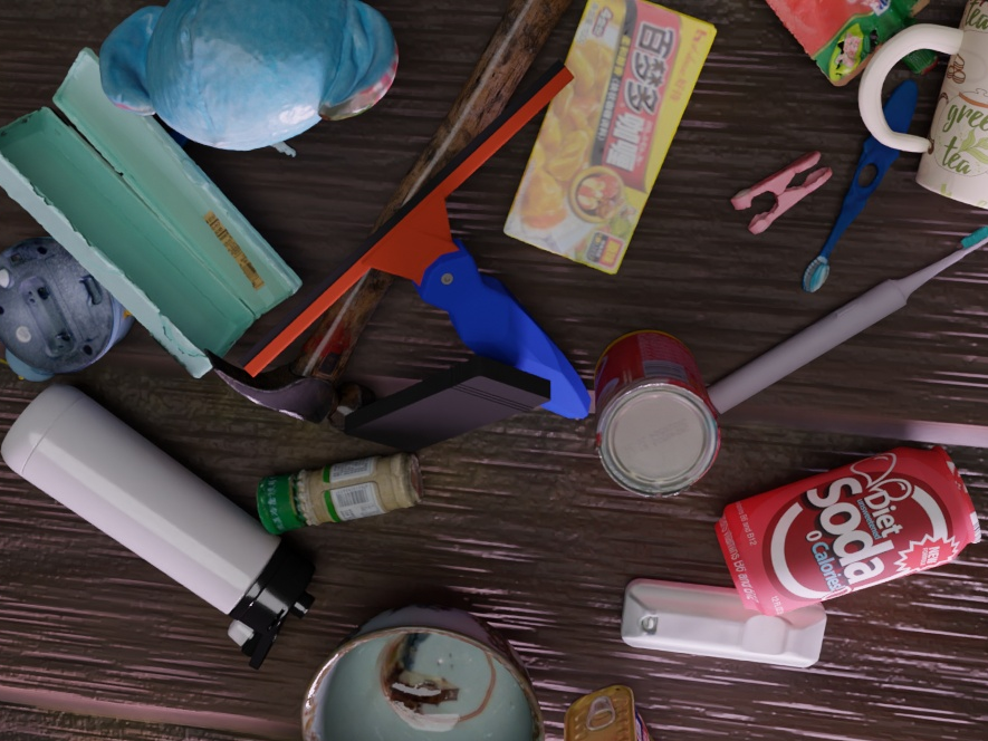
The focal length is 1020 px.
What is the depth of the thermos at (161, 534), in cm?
71.3
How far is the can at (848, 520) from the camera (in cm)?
63.9
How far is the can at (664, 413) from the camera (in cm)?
60.5
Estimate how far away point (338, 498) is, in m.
0.674
